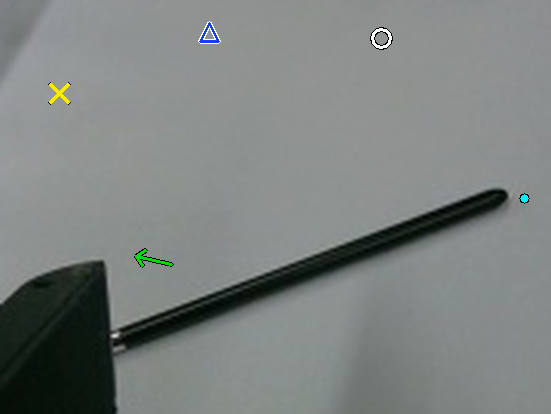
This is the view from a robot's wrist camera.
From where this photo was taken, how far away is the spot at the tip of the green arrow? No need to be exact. 20 cm
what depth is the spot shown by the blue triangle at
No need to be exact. 25 cm
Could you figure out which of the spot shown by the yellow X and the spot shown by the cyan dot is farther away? the spot shown by the yellow X
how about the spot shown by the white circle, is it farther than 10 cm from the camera yes
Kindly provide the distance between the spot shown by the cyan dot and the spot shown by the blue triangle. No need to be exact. 13 cm
